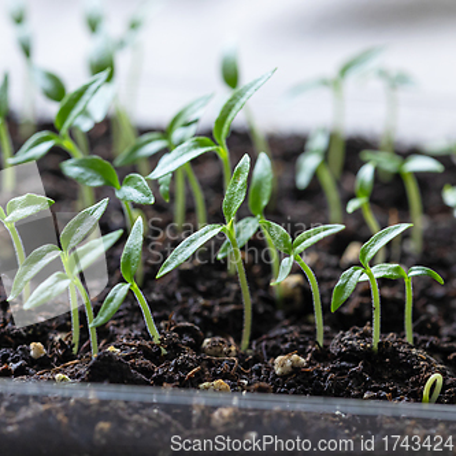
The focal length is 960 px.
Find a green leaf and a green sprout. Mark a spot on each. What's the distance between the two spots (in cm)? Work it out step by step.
Green leaf: at (236, 107), depth ≈ 23.0 cm
Green sprout: at (232, 236), depth ≈ 22.4 cm
Gap across the image ≈ 3.1 cm
Depth gap = 23.0 - 22.4 = 0.6 cm
Straight-line distance = sqrt(gap across the image^2 + depth gap^2) = sqrt(3.1^2 + 0.6^2) = 3.2 cm
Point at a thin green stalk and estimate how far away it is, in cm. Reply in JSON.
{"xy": [241, 288], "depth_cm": 24.6}
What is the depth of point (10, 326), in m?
0.245
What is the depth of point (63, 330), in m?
0.250
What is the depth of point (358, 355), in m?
0.232
